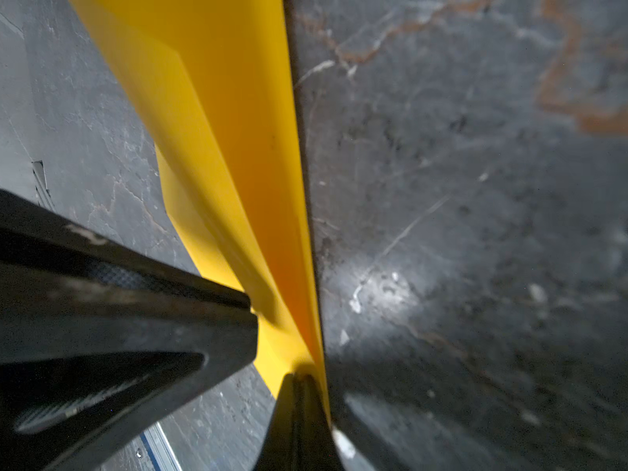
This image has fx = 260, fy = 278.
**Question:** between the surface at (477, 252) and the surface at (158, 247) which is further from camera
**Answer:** surface at (158, 247)

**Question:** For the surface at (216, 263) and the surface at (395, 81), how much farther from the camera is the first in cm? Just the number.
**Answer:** 5.6

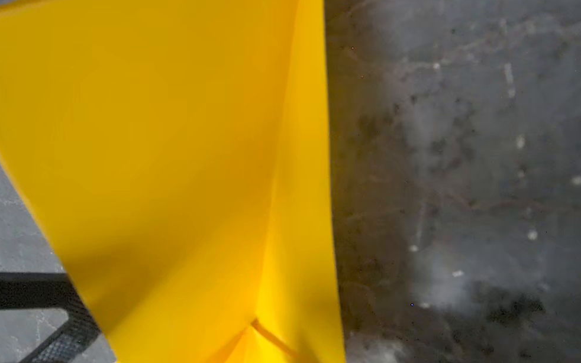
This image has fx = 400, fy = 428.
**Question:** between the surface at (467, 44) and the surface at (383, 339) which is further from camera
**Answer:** surface at (383, 339)

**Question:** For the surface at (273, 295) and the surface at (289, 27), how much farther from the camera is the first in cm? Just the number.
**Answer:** 2.2

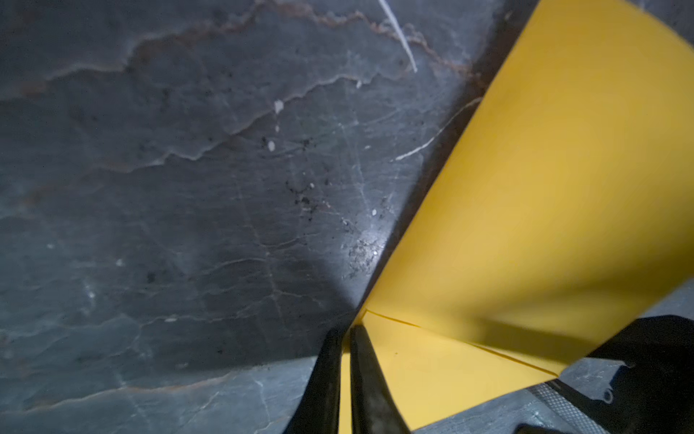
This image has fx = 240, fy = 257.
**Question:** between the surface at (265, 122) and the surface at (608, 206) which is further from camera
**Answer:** surface at (608, 206)

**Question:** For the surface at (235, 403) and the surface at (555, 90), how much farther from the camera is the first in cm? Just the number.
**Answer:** 2.2

